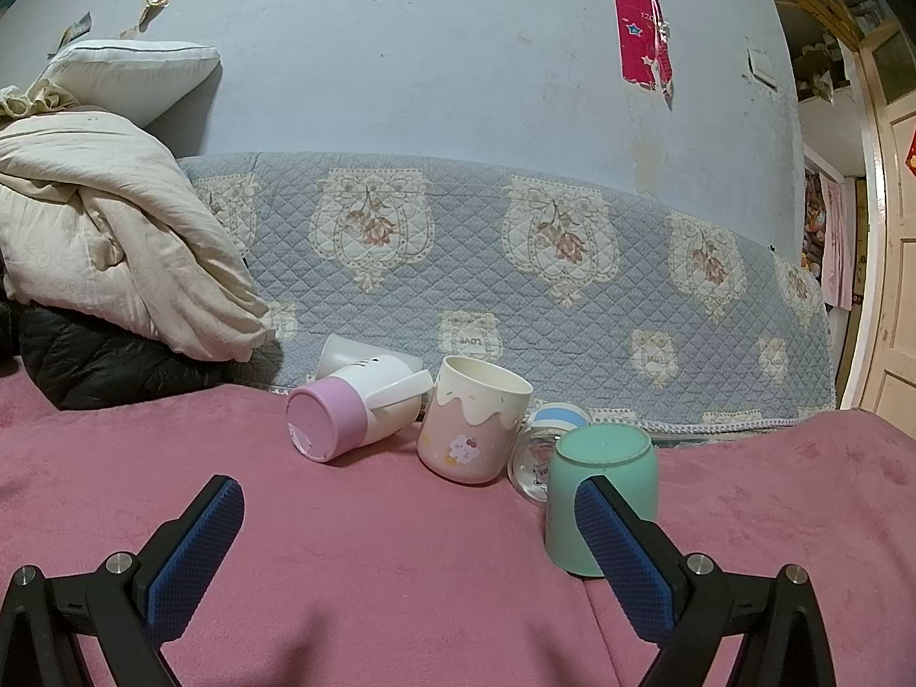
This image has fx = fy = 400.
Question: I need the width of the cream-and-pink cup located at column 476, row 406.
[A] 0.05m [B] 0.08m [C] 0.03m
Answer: B

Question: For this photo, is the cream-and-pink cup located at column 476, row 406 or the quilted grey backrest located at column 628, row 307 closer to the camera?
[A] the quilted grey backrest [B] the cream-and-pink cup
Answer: B

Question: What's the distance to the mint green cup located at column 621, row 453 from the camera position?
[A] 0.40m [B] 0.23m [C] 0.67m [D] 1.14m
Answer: B

